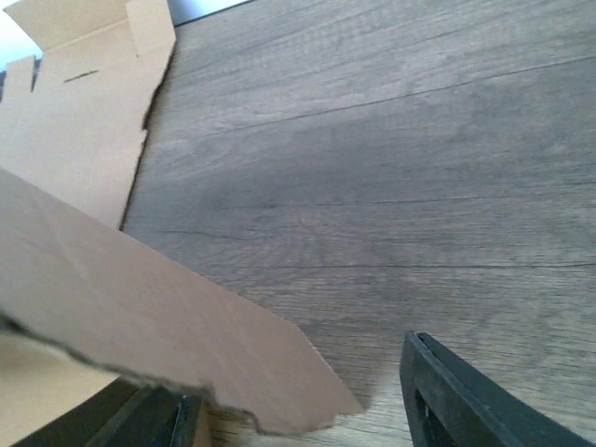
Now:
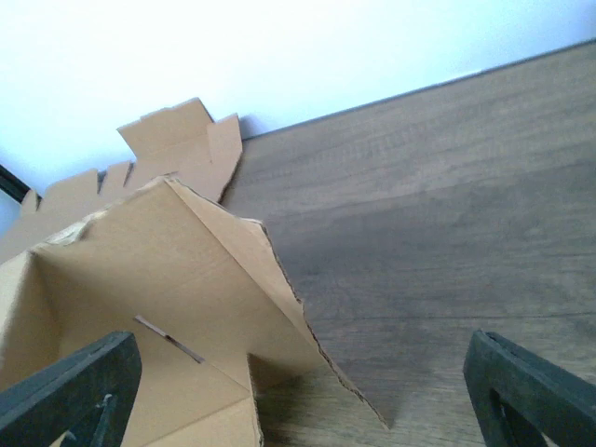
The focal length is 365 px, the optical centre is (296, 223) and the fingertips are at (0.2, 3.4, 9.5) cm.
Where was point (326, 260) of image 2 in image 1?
[285, 188]
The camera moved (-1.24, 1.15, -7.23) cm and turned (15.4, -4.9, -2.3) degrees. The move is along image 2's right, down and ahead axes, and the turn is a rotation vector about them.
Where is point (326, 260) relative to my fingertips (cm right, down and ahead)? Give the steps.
In image 1: (285, 188)
Lens distortion: small
With the camera's turn undone = (285, 188) rotated by (-15.4, 4.9, 2.3) degrees = (316, 287)
Shift in y = 287 − 260 = 27 px
Pixels from centre = 287 − 223 = 64 px
Depth = (focal length × move down − pixels from centre × move ahead) / shift = (365 × 1.15 − 64 × (-7.23)) / 27 = (419.75 − (-462.72)) / 27 = 882.47 / 27 = 32.7 cm
Right of the camera = (x − centre x) × depth / focal length = (326 − 296) × 32.7 / 365 = 2.7 cm
Down from the camera = (y − centre y) × depth / focal length = (260 − 223) × 32.7 / 365 = 3.3 cm
Offset = (right, down, depth) − fingertips = (2.7, 3.3, 32.7) − (0.2, 3.4, 9.5) = (2.5, -0.1, 23.2) cm
Is that point where the fingertips would close? no
